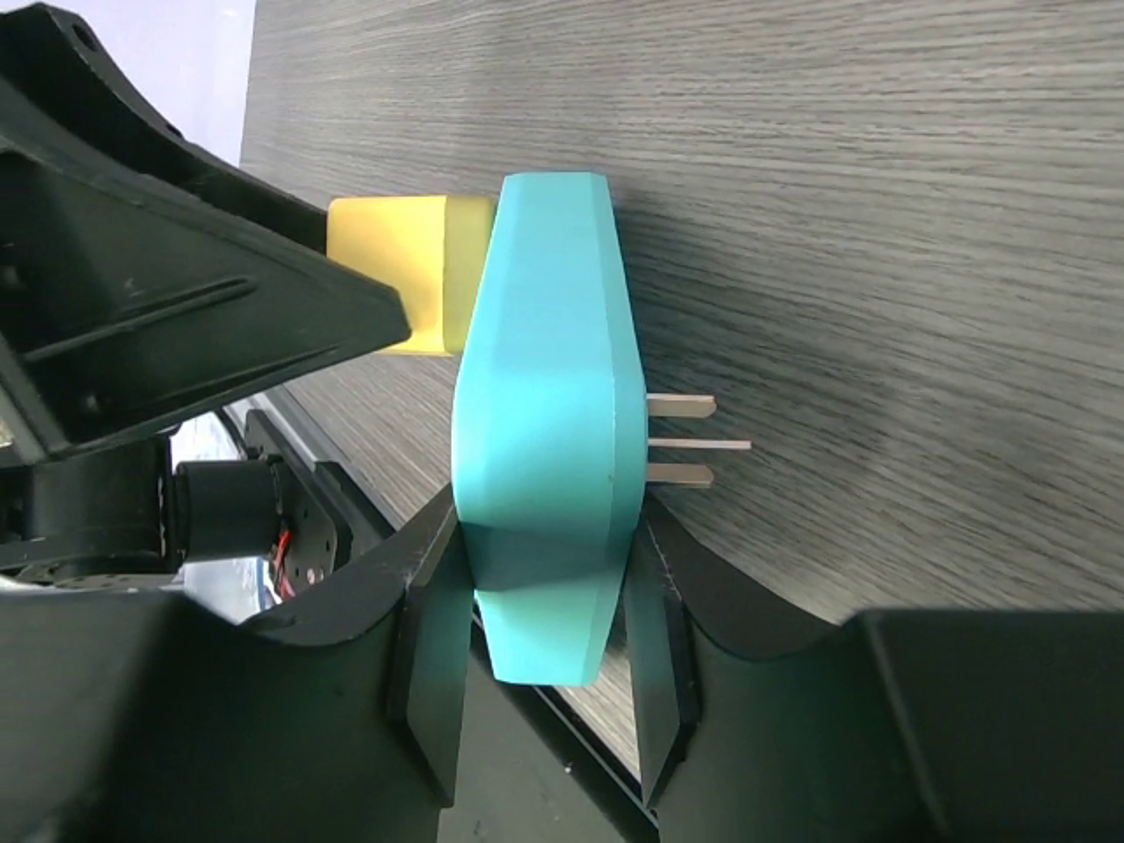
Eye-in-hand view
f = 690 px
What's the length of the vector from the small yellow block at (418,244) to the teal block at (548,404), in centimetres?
8.7 centimetres
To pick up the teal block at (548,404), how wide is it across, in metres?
0.031 metres
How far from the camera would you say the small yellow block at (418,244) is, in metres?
0.176 metres
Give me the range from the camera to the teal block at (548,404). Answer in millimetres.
109 millimetres
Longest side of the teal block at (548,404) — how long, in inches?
5.3 inches
